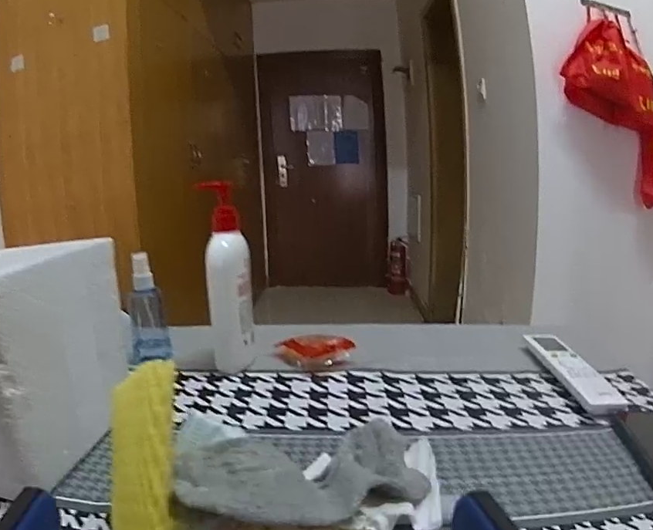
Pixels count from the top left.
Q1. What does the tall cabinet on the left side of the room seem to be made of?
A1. It seems to be made of wood.

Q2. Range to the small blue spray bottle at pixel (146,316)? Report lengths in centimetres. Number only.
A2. 50.6

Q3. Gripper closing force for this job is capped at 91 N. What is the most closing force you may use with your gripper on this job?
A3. I may use at most 91 N of closing force.

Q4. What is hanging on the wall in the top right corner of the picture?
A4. A red plastic bag

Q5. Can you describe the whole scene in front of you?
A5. I see a tabletop with a black and white patterned cloth, holding a crumpled grey cloth, a yellow object, two bottles, a small packet and a remote control. A white block stands on the left. Behind the table are wooden cabinets, a dark door with papers on it and a red fire extinguisher on the floor.

